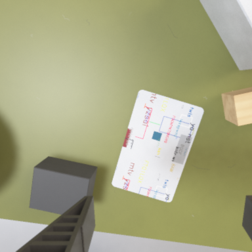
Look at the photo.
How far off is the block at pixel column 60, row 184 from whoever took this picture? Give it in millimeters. 173 millimeters.
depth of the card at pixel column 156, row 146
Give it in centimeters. 18.6 centimeters.
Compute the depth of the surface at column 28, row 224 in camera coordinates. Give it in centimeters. 21.3 centimeters.
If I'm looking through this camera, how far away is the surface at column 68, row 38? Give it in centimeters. 17.7 centimeters.
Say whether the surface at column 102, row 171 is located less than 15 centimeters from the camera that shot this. No.
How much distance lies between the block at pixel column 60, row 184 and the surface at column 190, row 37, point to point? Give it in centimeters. 14.7 centimeters.
